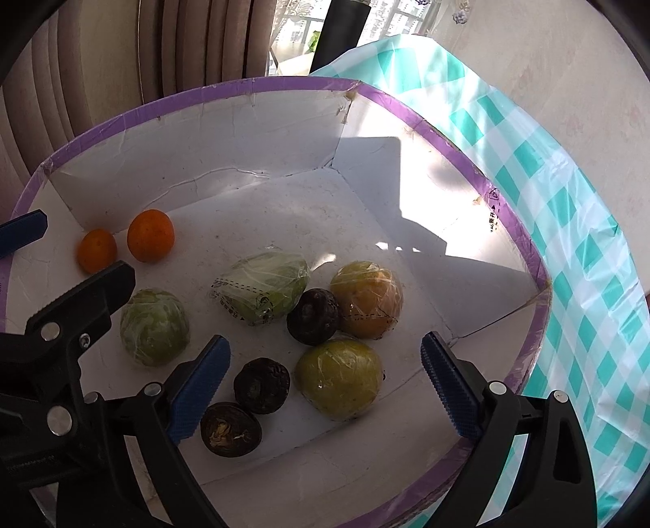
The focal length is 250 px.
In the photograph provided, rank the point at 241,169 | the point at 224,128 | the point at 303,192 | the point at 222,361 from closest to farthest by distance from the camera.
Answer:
the point at 222,361 < the point at 224,128 < the point at 241,169 < the point at 303,192

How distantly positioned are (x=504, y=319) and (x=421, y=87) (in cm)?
27.5

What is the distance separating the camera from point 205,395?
82 millimetres

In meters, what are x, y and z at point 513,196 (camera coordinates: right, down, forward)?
(0.295, -0.114, 0.303)

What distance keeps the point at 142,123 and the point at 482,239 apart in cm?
28.1

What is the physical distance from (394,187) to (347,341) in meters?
0.149

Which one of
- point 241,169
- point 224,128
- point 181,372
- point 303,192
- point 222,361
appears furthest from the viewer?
point 303,192

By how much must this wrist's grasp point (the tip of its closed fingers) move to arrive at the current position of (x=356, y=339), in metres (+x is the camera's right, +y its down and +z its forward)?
(0.021, 0.018, 0.060)

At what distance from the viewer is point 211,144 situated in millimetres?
188

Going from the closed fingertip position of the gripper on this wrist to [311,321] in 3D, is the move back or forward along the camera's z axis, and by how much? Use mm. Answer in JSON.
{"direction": "forward", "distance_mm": 38}

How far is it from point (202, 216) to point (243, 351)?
13.6cm

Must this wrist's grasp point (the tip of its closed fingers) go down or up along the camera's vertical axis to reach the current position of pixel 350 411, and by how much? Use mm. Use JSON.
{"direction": "down", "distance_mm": 59}

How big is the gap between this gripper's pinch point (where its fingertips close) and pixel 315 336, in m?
0.040

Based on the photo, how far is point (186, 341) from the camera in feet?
0.528

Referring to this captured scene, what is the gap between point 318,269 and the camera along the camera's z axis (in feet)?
0.718

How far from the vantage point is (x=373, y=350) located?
0.583 ft

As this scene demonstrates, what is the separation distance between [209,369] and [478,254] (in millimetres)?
195

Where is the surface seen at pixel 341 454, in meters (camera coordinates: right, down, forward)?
(0.008, 0.105, 0.113)

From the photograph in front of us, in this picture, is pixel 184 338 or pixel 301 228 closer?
pixel 184 338

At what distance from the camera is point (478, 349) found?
143mm

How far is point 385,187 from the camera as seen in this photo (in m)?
0.235

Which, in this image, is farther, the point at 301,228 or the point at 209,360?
the point at 301,228

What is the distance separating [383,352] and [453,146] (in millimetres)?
177

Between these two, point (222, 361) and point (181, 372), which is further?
point (222, 361)

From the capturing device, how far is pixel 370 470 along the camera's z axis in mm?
85

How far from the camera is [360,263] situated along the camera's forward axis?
0.197 meters

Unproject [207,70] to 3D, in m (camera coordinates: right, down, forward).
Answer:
(-0.320, -0.532, 0.450)
